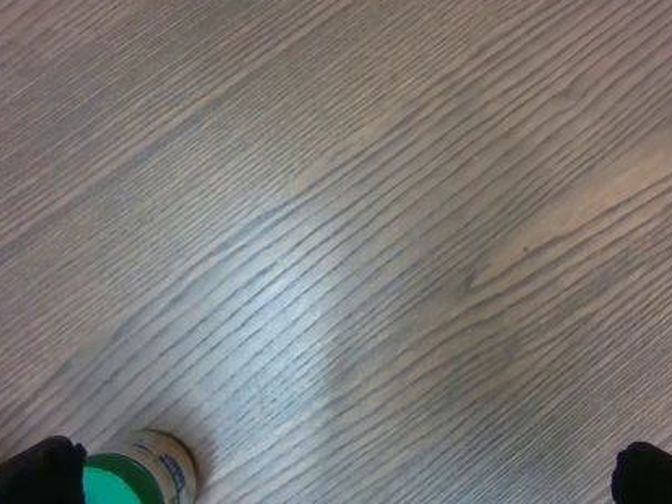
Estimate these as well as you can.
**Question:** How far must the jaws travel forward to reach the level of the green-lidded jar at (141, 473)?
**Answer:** I'd say 13.6cm.

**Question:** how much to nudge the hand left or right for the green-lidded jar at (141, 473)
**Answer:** Estimate: 11.7cm left.

